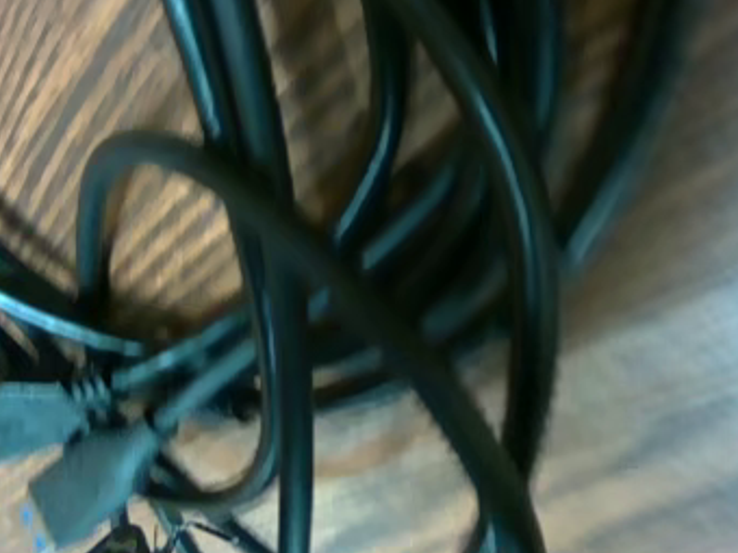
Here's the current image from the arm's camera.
Which is the more distant of point (268, 304) and point (96, 367)?
=> Point (96, 367)
I'm trying to figure out if point (205, 100) or point (20, 306) is closer to the camera. Which?
=> Point (205, 100)
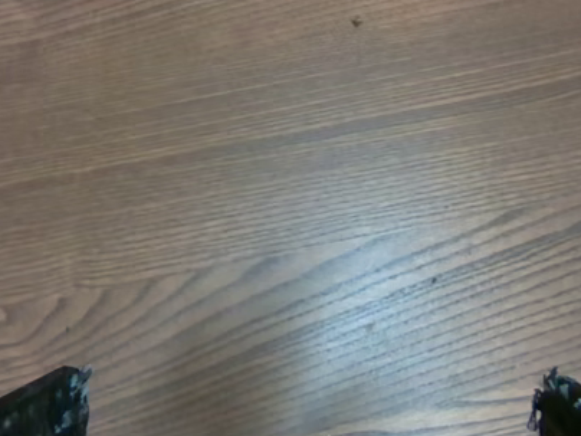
Which is the more distant of point (158, 407) and point (28, 16)?
=> Point (28, 16)
I'm trying to figure out if point (368, 298) or point (62, 48) is closer to the camera. Which?
=> Point (368, 298)
